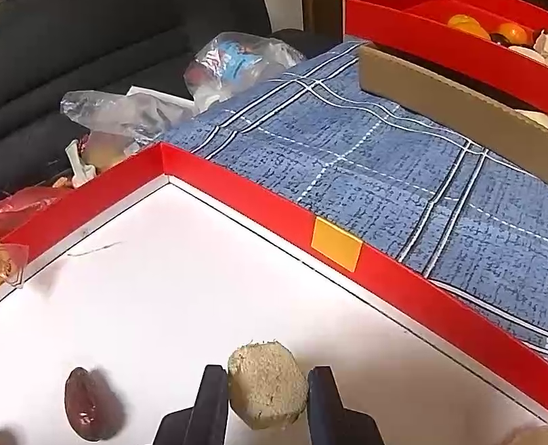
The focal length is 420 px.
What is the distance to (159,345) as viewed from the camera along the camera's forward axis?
16.8 centimetres

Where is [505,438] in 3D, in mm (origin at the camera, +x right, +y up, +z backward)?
(93, -82, -129)

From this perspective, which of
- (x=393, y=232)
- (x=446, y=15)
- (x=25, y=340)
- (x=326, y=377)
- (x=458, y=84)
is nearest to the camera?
(x=326, y=377)

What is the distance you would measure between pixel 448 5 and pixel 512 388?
479 millimetres

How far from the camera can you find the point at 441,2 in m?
0.45

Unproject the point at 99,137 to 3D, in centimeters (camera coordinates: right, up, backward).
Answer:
(-33.0, 17.1, -74.1)

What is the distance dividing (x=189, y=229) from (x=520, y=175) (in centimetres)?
22.8

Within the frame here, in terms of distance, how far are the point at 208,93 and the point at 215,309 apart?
75.0 centimetres

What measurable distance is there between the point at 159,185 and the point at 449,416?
202 mm

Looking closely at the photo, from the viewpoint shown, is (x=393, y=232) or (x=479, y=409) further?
(x=393, y=232)

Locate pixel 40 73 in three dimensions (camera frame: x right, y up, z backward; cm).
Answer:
(-52.9, 36.4, -81.4)

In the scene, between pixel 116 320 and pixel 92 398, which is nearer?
pixel 92 398

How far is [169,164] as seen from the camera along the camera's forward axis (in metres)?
0.24

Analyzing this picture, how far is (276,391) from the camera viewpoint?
0.11m

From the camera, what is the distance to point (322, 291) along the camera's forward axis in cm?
18.6

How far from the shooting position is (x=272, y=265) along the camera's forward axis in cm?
19.9

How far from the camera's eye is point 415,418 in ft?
0.46

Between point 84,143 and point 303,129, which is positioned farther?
point 84,143

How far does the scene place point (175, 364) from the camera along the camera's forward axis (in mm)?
161

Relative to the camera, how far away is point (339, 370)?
6.19 inches

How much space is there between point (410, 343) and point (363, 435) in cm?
9.0

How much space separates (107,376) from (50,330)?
0.139 feet

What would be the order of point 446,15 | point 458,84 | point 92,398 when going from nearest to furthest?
point 92,398, point 458,84, point 446,15
